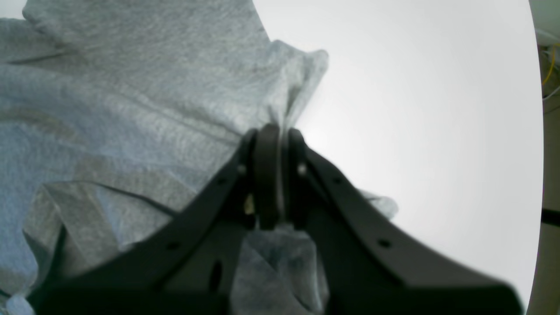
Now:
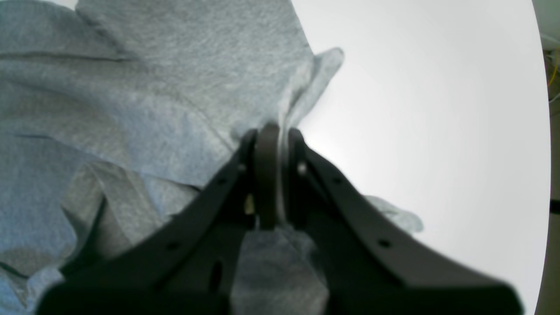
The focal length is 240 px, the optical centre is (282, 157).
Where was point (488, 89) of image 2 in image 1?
[475, 104]
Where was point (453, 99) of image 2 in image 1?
[438, 115]
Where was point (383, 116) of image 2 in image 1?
[365, 133]
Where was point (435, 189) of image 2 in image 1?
[418, 209]
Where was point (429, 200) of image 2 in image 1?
[413, 221]
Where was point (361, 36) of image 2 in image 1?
[342, 47]
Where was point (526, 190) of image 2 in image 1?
[513, 209]
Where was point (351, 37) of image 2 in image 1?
[332, 49]
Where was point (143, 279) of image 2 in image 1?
on the gripper
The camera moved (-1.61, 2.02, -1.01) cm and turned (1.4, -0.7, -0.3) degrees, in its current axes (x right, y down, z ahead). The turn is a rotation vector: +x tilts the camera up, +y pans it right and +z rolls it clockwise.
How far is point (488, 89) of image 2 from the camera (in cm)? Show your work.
Match in image 1: (475, 104)
Lens distortion: small
With the camera's turn undone = (475, 104) rotated by (-1.4, 0.7, 0.3) degrees = (479, 111)
Parallax in y = 111 − 89 = 22 px
Pixels from centre = 111 − 157 = -46 px
Depth = (focal length × move down − pixels from centre × move ahead) / parallax = (240 × 2.02 − (-46) × (-1.01)) / 22 = (484.8 − 46.46) / 22 = 438.34 / 22 = 19.9 cm
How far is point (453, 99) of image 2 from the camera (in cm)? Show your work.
Match in image 1: (438, 115)
Lens distortion: small
With the camera's turn undone = (438, 115) rotated by (-1.4, 0.7, 0.3) degrees = (442, 122)
Parallax in y = 122 − 99 = 23 px
Pixels from centre = 122 − 157 = -35 px
Depth = (focal length × move down − pixels from centre × move ahead) / parallax = (240 × 2.02 − (-35) × (-1.01)) / 23 = (484.8 − 35.35) / 23 = 449.45 / 23 = 19.5 cm
